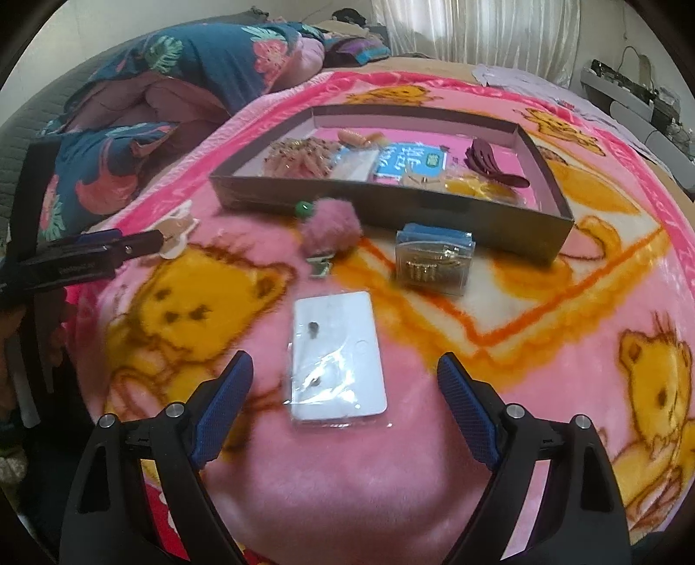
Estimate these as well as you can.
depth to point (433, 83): 19.7 in
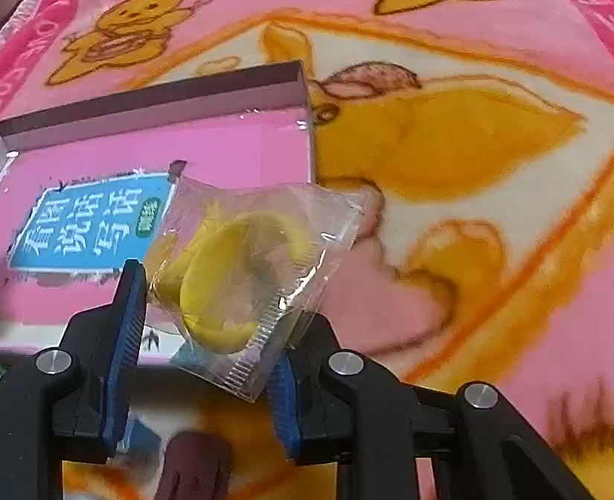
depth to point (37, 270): 10.9 in
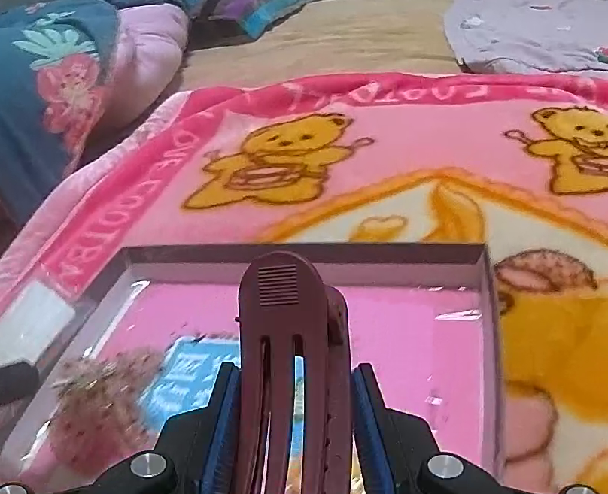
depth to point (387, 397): 10.2 in
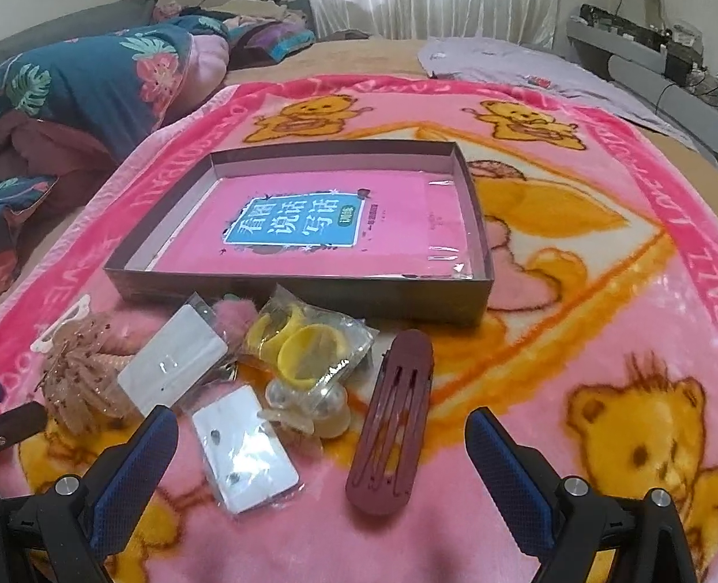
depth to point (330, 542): 5.5 in
